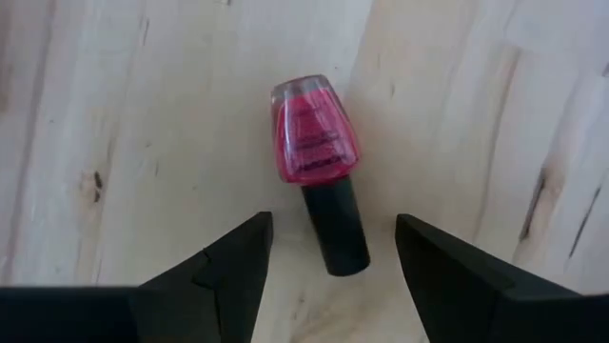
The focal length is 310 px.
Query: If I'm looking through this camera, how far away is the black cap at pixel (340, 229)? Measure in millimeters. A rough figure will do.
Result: About 97 mm.
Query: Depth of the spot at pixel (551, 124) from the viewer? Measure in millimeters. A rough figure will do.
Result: About 110 mm.
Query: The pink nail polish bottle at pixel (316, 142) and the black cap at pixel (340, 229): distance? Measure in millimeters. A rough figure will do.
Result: About 29 mm.
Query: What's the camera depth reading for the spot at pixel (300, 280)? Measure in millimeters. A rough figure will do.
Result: About 112 mm.
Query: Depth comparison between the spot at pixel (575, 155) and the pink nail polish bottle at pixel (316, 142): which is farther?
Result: The spot at pixel (575, 155).
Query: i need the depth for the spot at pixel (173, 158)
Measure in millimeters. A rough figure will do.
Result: About 103 mm.
